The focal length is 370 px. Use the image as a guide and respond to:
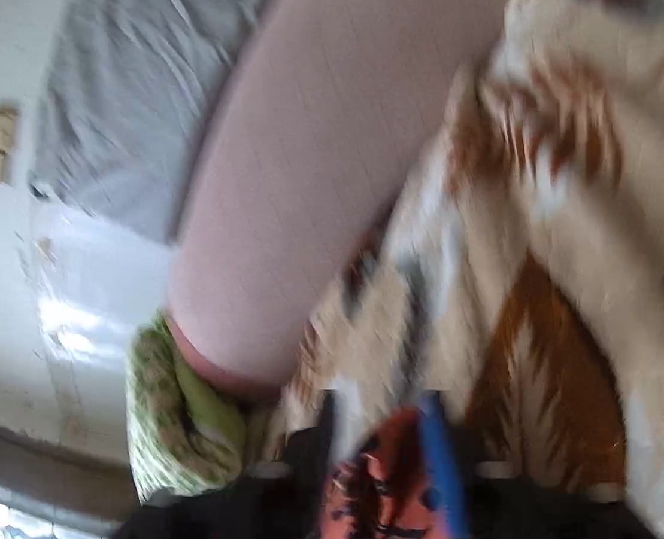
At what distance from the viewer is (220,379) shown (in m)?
0.541

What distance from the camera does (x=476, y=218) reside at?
8.22 inches

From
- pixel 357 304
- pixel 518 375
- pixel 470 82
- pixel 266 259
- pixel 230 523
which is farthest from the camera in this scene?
pixel 266 259

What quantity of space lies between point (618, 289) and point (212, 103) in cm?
47.2

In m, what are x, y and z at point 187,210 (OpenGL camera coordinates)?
(-0.216, 0.090, -0.518)

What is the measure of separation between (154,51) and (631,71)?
51.0 centimetres

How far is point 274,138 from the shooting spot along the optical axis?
0.365 meters

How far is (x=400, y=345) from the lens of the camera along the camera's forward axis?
0.263 meters

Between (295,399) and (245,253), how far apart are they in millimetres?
187

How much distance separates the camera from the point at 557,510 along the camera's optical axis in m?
0.055

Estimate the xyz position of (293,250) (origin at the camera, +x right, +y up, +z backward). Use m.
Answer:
(-0.043, 0.021, -0.410)

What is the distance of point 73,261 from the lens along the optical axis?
700 millimetres

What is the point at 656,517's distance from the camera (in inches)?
2.81

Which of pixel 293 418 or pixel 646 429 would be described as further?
pixel 293 418

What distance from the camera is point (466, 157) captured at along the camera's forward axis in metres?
0.232

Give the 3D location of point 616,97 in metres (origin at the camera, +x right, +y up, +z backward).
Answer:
(0.138, 0.093, -0.130)

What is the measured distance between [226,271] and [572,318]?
389 mm

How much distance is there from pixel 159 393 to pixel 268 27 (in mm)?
565

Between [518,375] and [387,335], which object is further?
[387,335]

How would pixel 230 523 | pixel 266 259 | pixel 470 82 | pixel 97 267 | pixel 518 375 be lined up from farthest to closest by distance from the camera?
1. pixel 97 267
2. pixel 266 259
3. pixel 470 82
4. pixel 518 375
5. pixel 230 523

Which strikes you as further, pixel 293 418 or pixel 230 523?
pixel 293 418

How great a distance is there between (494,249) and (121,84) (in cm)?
51.9

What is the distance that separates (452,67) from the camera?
298 millimetres
